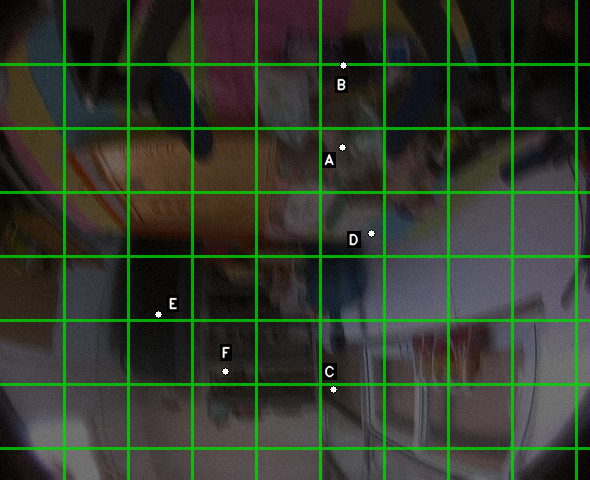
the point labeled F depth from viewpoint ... 174.8 cm
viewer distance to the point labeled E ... 151.7 cm
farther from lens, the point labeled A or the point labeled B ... the point labeled A
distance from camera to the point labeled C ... 174.4 cm
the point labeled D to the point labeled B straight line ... 40.6 cm
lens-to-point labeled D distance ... 50.4 cm
